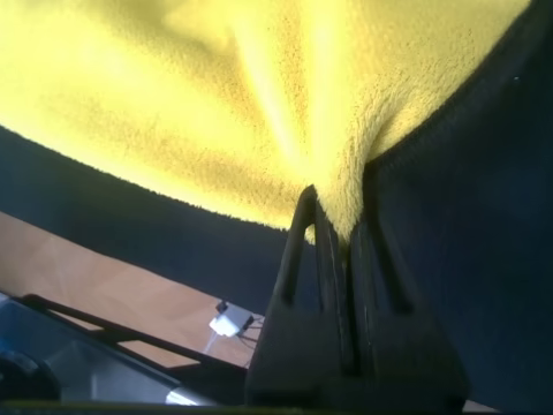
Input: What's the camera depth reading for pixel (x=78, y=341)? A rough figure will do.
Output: around 0.38 m
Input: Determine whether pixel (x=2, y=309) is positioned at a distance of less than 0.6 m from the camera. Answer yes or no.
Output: yes
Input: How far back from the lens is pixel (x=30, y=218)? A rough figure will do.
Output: around 0.34 m
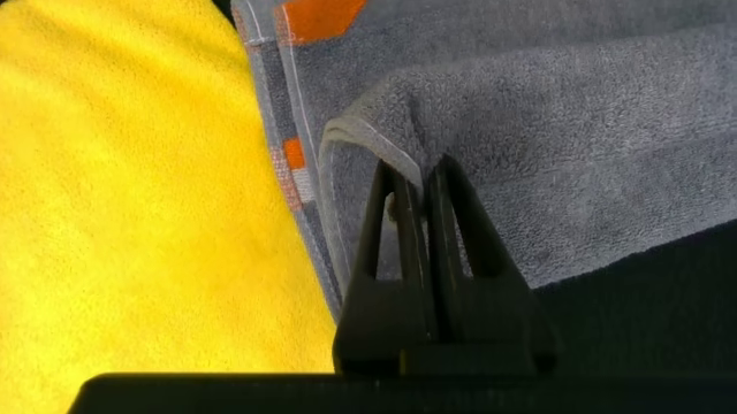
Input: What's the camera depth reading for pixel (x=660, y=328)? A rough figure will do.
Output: around 0.21 m
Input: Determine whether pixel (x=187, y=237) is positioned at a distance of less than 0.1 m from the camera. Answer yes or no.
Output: no
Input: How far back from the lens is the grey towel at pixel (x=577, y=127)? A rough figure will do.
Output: around 0.16 m
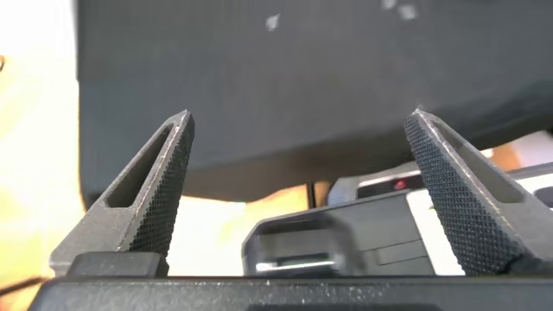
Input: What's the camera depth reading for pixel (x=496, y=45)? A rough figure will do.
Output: around 0.45 m
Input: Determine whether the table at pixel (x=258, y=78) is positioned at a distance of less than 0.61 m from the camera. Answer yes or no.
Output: yes
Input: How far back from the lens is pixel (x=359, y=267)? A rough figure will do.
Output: around 0.34 m
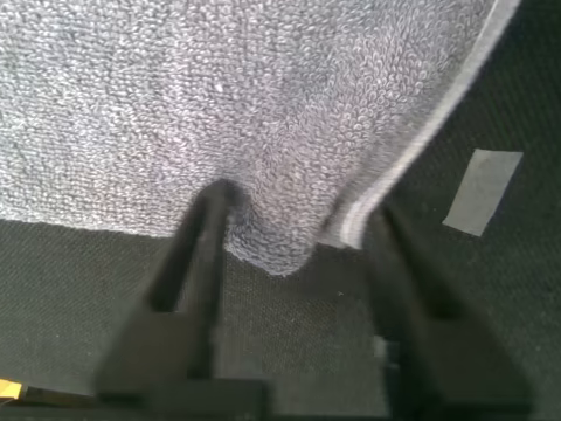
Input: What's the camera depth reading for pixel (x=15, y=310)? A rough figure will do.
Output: around 0.18 m
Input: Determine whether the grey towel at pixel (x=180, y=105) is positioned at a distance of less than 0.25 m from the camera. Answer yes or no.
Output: yes
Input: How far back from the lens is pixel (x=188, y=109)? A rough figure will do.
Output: around 0.11 m
